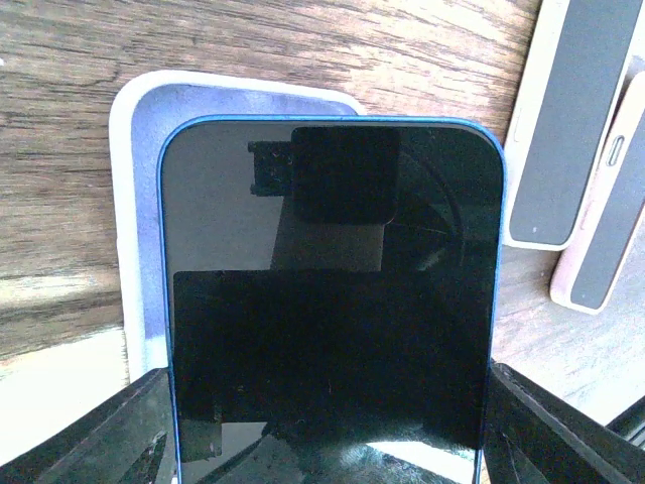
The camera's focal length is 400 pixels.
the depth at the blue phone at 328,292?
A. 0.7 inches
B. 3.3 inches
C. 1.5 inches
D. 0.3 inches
B

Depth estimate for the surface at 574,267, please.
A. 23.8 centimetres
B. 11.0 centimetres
A

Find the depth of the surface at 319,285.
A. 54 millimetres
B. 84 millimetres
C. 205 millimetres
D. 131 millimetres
B

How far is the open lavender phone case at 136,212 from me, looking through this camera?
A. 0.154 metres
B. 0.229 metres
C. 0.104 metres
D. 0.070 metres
C

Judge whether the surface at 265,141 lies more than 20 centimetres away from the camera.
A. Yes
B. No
B

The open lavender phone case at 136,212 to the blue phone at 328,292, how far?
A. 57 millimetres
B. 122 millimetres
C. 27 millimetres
A

